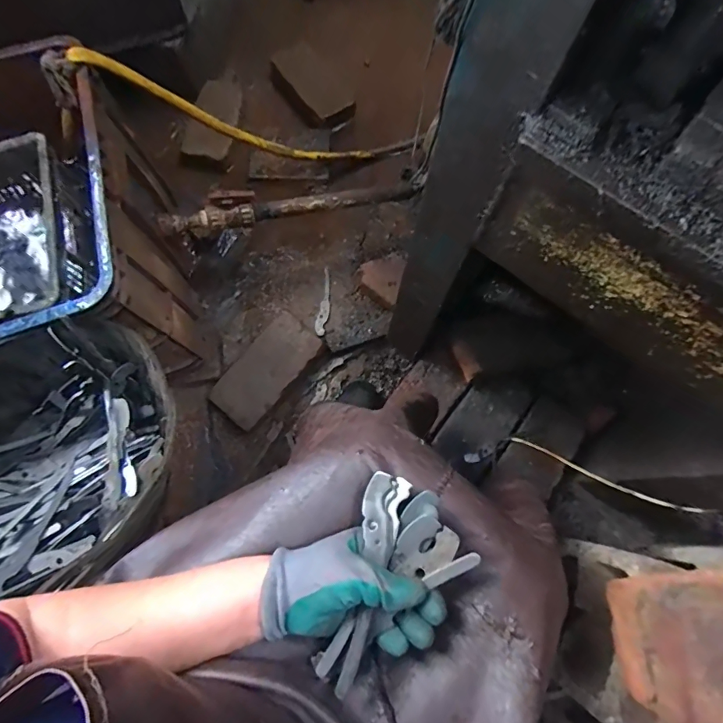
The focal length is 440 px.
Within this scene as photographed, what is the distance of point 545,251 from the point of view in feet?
1.447

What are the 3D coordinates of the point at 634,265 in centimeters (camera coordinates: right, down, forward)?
(24.1, -8.5, 38.6)

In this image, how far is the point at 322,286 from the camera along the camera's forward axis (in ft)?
3.339

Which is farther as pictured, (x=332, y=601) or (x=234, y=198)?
(x=234, y=198)

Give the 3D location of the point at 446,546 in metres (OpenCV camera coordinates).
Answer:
(0.070, 0.152, 0.359)

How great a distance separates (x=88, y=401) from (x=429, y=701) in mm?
613

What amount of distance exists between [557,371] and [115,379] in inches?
31.74

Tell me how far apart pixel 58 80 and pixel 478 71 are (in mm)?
757

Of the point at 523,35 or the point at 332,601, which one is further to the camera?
the point at 332,601

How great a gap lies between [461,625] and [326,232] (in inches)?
35.37

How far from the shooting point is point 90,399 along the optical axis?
2.224 feet

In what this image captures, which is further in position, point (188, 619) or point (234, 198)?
point (234, 198)

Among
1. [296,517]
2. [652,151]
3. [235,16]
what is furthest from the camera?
[235,16]

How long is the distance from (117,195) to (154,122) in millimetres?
521

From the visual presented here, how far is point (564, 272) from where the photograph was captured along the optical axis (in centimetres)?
44.9

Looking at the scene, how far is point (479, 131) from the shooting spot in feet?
1.251

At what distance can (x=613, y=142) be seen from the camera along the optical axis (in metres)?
0.329

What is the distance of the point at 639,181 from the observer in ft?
1.058

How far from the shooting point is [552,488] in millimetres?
841

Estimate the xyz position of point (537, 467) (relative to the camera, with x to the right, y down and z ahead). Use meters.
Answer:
(0.341, 0.206, 0.848)

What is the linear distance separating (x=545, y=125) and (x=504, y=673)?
0.429 meters

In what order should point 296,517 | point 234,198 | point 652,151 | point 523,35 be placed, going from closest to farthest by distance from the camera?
point 523,35, point 652,151, point 296,517, point 234,198

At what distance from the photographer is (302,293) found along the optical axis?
3.341 ft
